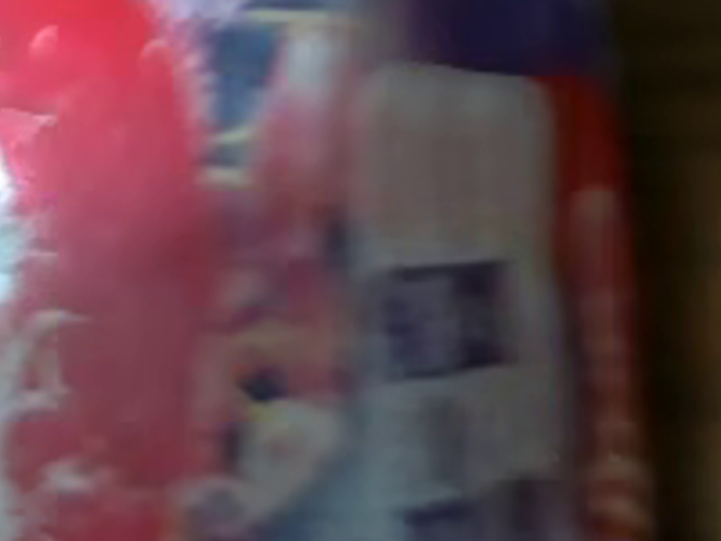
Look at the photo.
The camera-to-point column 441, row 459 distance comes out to eleven centimetres.
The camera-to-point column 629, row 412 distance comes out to thirteen centimetres.
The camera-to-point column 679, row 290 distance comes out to thirteen centimetres.
